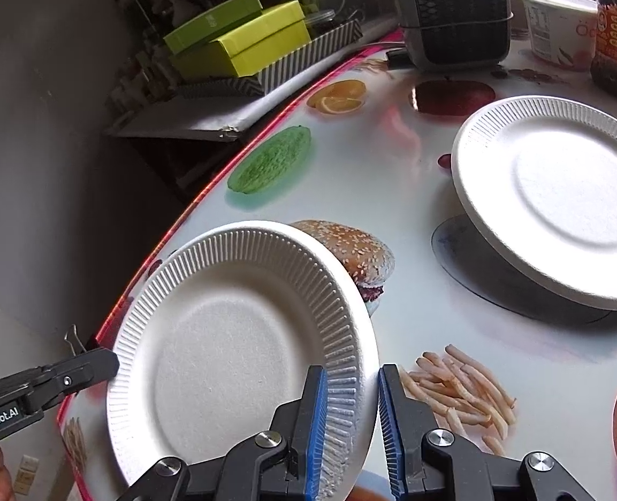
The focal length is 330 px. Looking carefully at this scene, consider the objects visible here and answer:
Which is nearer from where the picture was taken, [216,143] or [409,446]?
[409,446]

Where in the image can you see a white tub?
(556, 23)

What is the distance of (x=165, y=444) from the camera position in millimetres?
149

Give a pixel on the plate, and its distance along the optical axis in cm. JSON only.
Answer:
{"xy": [230, 349], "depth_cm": 16.0}

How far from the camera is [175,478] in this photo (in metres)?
0.061

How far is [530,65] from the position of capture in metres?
0.269

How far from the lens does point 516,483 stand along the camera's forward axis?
5.3 centimetres

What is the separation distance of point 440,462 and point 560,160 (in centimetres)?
20.7

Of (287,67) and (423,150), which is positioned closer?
(423,150)

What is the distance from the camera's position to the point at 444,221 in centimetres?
18.2

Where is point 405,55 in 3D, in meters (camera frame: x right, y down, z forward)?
(0.105, -0.233, 0.326)

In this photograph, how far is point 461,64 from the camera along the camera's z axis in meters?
0.281

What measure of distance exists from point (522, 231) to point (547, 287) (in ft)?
0.120

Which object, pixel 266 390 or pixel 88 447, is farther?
pixel 88 447

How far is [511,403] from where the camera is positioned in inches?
4.34

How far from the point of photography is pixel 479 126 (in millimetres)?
191

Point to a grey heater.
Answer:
(455, 1)

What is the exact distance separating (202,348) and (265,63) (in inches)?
17.17

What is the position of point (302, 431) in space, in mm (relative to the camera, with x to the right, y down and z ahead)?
(-3, 49, 80)

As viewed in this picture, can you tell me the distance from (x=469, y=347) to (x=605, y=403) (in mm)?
75
